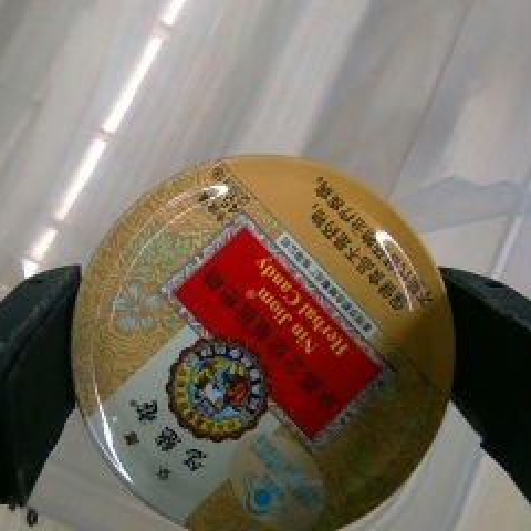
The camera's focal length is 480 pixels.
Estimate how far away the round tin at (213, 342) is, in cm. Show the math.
Real span ≈ 6.6 cm
Edges: (74, 342), (452, 342)
Span in pixels = 452 − 74 = 378 px
Depth = focal length × real span ÷ span in pixels = 480 × 6.6 ÷ 378 = 8.4 cm
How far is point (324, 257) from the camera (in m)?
0.08
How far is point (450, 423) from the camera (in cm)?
20.0
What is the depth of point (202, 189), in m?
0.08
